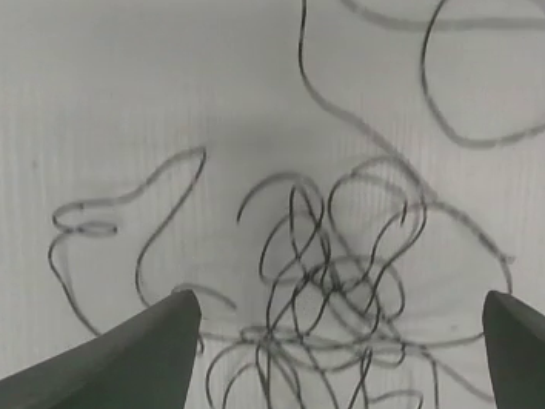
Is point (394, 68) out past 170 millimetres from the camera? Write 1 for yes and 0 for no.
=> 1
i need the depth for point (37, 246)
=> 291 millimetres
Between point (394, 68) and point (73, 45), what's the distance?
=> 145 millimetres
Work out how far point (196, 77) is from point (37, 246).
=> 108 millimetres
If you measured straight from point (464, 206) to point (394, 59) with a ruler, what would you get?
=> 78 millimetres
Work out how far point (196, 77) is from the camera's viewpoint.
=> 283 millimetres
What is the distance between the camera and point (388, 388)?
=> 295 millimetres
